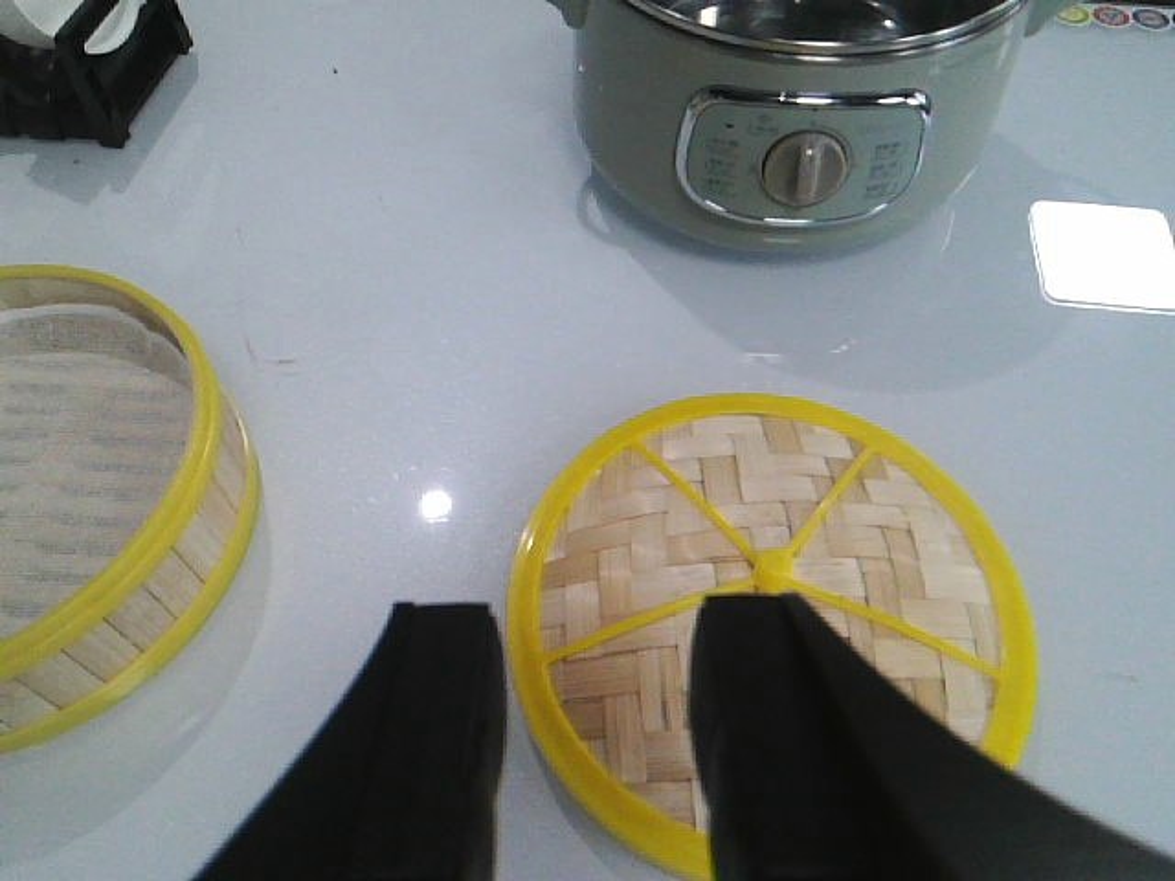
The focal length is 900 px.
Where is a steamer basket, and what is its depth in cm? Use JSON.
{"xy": [129, 463], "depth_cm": 41.7}
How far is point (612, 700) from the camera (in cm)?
35.7
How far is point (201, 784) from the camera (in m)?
0.363
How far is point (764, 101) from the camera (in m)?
0.424
